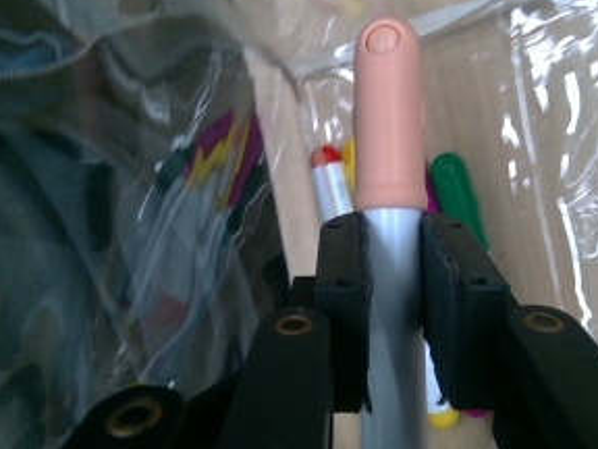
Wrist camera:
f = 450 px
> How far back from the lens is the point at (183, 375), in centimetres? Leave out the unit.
26.1
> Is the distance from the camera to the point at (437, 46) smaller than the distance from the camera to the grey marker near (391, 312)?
Nope
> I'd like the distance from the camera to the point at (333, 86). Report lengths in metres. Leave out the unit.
0.215
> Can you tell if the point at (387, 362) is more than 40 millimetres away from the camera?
Yep
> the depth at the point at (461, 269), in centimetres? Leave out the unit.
7.4
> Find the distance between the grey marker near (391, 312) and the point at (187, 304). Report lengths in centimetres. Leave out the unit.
18.6
